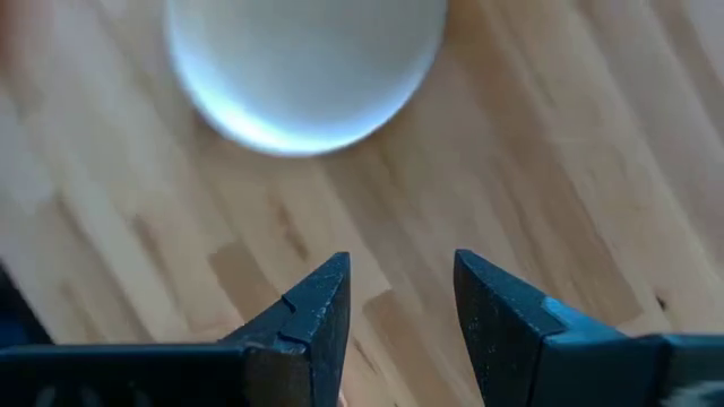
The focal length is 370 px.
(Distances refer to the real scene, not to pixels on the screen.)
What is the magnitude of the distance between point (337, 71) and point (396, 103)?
6.2 cm

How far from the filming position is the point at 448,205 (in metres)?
0.294

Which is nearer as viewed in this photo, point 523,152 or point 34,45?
point 523,152

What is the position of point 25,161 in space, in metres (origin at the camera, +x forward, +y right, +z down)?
(0.327, -0.309, -0.039)

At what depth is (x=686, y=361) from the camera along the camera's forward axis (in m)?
0.037

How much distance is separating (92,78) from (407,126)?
0.275 m

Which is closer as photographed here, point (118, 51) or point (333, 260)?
point (333, 260)

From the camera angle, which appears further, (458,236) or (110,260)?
(110,260)

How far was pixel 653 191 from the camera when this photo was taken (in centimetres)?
27.5

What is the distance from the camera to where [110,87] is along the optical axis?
1.026 ft

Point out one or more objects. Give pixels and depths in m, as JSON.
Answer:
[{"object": "cream plate", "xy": [303, 68], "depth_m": 0.291}]

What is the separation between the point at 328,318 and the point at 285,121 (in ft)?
0.812

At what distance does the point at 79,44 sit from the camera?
31.2 centimetres

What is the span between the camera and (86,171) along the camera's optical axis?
325 millimetres

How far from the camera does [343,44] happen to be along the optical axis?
0.936ft

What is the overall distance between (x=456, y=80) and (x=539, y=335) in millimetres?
252

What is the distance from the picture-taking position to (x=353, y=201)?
0.303 metres

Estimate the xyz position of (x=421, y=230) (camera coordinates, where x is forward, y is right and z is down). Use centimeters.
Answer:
(29.9, 4.3, 2.1)
